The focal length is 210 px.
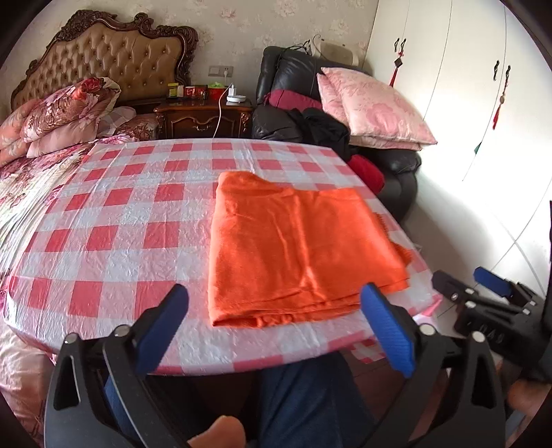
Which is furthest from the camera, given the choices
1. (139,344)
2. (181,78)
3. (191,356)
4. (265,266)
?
(181,78)

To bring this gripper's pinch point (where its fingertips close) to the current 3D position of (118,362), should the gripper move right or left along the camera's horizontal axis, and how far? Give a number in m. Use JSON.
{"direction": "left", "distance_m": 0.054}

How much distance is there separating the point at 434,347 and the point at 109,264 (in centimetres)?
35.1

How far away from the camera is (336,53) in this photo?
3.381ft

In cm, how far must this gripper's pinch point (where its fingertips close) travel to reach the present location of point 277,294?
11.1

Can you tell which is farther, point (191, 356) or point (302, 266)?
point (302, 266)

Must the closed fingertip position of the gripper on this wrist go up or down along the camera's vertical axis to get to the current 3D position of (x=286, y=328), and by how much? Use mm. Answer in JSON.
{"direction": "down", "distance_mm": 86}

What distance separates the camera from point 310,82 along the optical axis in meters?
1.04

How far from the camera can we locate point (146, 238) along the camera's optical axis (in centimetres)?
28.4

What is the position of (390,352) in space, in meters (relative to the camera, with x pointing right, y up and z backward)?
(0.052, -0.057, -0.073)

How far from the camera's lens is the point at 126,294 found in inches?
8.44

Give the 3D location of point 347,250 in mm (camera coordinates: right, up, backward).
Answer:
(109, -34, -306)

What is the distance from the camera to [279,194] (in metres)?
0.36

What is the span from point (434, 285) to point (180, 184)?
1.438 feet

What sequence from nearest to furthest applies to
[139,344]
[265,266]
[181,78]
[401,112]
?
[139,344]
[265,266]
[401,112]
[181,78]

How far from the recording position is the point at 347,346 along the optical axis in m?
0.23

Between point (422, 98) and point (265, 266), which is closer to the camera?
point (265, 266)

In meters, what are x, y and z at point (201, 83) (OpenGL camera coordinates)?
(-0.537, 1.063, -1.233)

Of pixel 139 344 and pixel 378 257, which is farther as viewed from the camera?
pixel 378 257

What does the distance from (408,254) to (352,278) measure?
0.12 metres

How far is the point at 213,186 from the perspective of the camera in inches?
16.05

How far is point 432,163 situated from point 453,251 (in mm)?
475

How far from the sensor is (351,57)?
104.9 centimetres

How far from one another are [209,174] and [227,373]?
0.38m

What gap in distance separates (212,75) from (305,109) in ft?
2.75

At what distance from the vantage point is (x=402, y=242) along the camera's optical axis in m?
0.39

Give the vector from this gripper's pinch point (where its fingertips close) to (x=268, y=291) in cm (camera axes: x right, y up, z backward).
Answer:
(-0.7, -4.0, -10.7)
